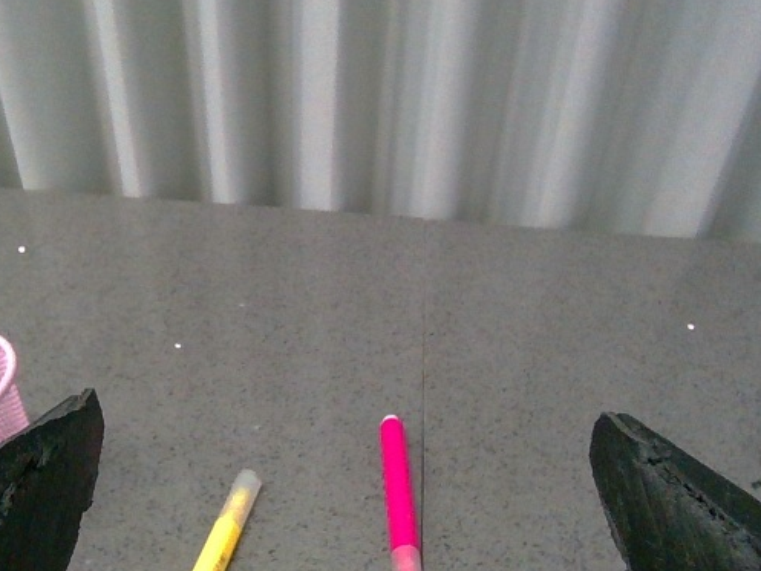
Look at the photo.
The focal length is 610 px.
fingers to the pink pen at <406, 556> forward along the approach axis:
13.1 cm
finger alignment to the pink pen at <406, 556>:
right: 4.8 cm; down: 21.4 cm
